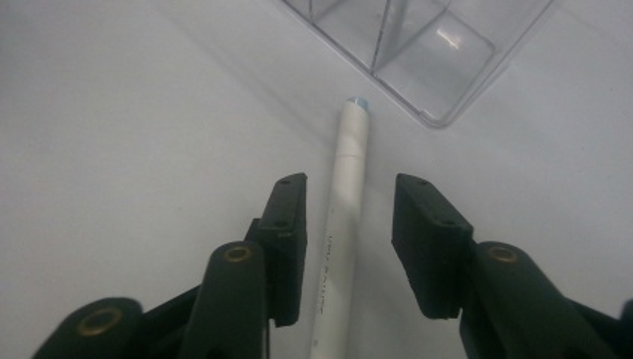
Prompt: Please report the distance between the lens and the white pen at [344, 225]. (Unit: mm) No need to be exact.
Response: 124 mm

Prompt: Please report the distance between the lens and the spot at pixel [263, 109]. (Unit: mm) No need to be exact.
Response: 151 mm

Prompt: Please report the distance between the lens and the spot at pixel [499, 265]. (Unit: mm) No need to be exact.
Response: 63 mm

